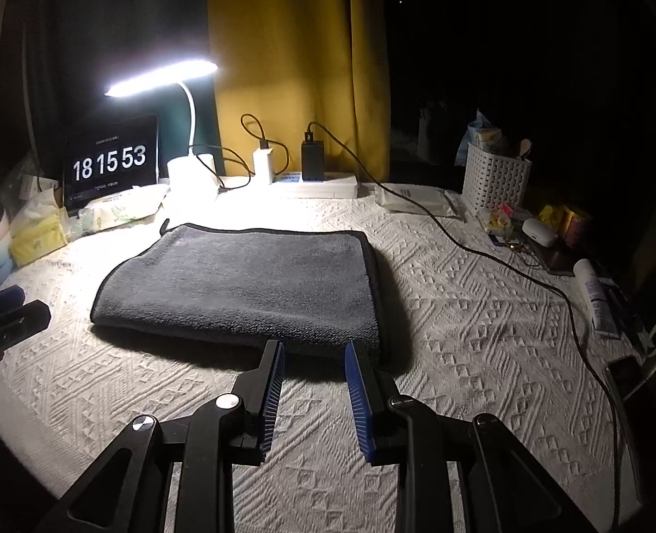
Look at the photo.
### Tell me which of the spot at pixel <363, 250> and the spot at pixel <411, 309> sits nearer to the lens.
The spot at pixel <411, 309>

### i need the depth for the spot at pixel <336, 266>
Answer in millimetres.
Around 303 mm

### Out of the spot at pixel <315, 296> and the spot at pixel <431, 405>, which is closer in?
The spot at pixel <431, 405>

